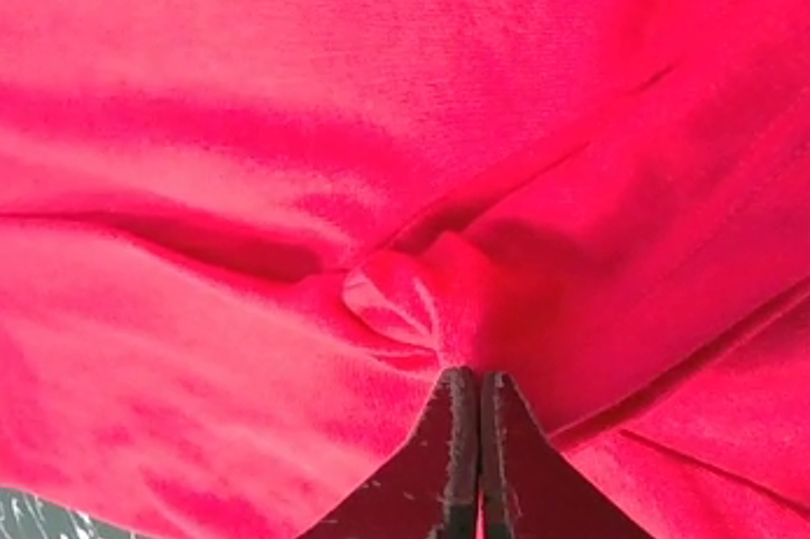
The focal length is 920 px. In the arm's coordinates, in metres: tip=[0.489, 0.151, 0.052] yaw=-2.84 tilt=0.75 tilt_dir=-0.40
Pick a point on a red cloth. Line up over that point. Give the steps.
Red cloth: at (731, 71)
Spot straight below the gripper: (547, 337)
Offset right in the picture ≈ 0.026 m
Offset up in the picture ≈ 0.050 m
Picture right, in the arm's axes = (cos(yaw), sin(yaw)) = (cos(-2.84), sin(-2.84)) = (-0.955, -0.297)
Picture up, in the arm's axes = (-sin(yaw), cos(yaw)) = (0.297, -0.955)
Move = offset right × picture right + offset up × picture up = 0.026 × (-0.955, -0.297) + 0.050 × (0.297, -0.955) = (-0.010, -0.055) m
New position = tip + move = (0.489, 0.151) + (-0.010, -0.055) = (0.479, 0.096) m
Distance to move = √((-0.010)² + (-0.055)²) = 0.056 m
Lined up already (within 0.02 m)? 0.056 ≥ 0.02, so no
